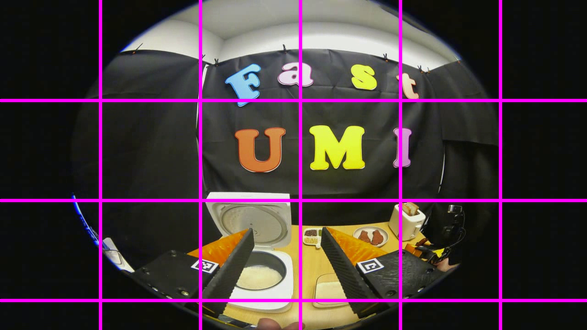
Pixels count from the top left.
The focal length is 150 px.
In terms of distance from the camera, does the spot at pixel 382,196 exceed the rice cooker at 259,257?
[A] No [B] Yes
B
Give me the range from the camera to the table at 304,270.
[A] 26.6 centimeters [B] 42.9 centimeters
B
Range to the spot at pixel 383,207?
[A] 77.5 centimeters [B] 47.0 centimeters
A
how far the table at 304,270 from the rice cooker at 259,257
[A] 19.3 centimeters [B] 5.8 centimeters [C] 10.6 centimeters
A
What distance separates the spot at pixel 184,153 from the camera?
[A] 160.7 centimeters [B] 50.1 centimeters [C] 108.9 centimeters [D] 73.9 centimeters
D
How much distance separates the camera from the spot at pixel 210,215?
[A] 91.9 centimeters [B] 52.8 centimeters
A
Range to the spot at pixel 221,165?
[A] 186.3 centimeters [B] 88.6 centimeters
B
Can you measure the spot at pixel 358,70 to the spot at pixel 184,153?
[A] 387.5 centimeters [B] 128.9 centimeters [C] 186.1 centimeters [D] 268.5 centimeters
B
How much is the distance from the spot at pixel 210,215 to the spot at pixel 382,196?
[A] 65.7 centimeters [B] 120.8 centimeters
B
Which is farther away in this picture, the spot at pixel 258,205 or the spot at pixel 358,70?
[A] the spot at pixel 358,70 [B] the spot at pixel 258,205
A
